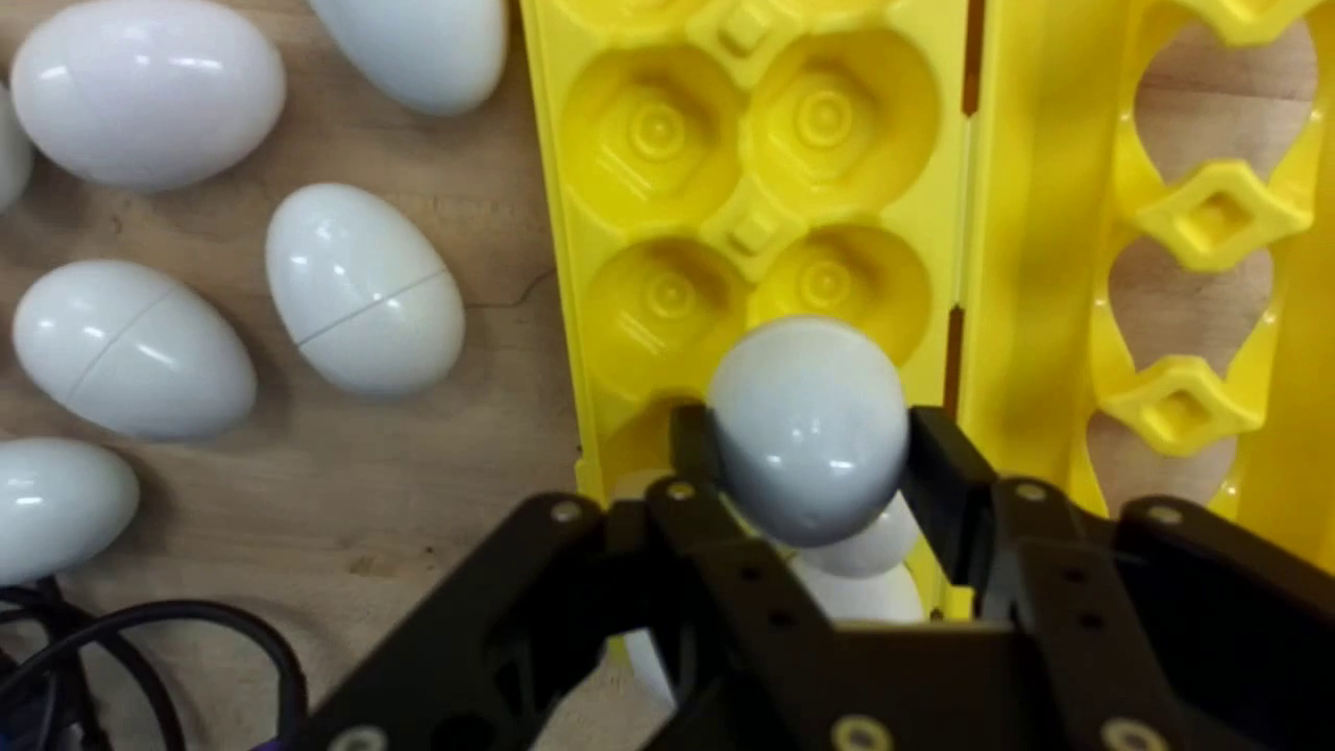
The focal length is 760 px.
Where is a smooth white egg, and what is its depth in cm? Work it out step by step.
Location: (808, 410)
Edge pixels: (789, 317), (835, 541)
Apparent size = sqrt((835 - 789)**2 + (541 - 317)**2) = 229 px
Real size ~ 4.8 cm
Distance = focal length * real size / apparent size = 760 * 4.8 / 229 = 15.9 cm
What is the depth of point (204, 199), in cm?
22.7
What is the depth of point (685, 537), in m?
0.112
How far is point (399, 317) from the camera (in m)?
0.201
